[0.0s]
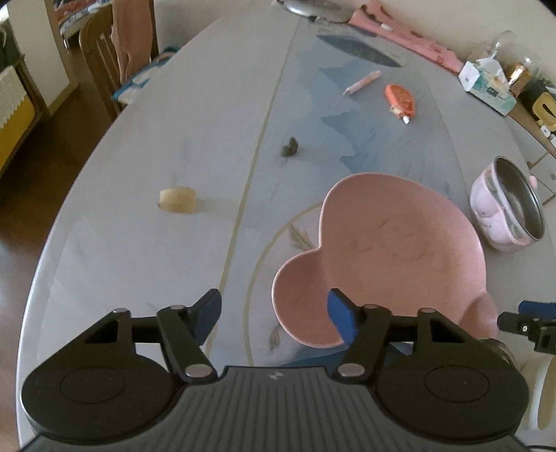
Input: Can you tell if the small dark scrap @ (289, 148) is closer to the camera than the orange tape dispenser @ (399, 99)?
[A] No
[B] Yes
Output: B
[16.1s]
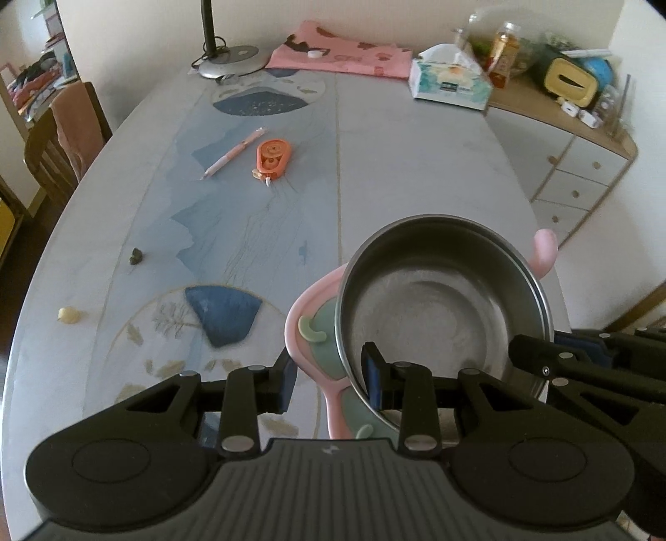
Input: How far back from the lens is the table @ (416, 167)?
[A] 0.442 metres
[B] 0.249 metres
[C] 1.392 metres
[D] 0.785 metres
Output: A
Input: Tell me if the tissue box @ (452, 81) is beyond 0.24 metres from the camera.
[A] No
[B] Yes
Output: B
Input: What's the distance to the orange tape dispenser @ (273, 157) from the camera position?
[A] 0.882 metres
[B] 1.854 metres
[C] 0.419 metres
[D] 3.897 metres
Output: C
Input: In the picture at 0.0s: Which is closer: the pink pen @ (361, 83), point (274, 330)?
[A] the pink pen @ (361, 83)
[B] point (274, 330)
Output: B
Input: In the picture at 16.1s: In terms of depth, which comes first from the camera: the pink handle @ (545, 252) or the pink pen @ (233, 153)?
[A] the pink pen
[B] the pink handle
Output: B
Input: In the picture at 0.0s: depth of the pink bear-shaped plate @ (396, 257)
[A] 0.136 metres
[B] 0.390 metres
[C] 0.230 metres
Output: C
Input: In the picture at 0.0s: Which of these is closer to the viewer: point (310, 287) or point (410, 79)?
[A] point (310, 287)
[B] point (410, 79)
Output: A
